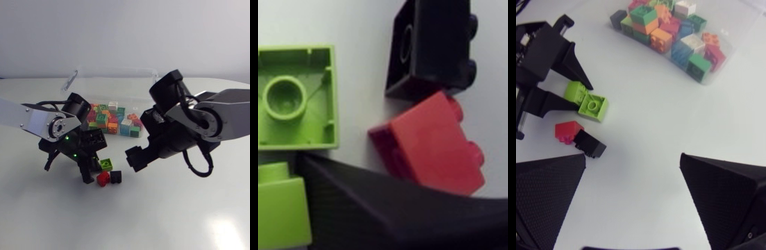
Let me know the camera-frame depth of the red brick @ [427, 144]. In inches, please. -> about 3.8 in
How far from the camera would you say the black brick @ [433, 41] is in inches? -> about 3.9 in
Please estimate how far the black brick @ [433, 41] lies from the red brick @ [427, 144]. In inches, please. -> about 1.2 in
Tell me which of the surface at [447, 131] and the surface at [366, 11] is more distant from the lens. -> the surface at [366, 11]
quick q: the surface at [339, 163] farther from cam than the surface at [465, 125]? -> nope
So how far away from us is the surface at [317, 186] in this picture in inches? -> about 3.4 in
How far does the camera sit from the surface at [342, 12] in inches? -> about 5.0 in
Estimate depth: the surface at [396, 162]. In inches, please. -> about 4.5 in
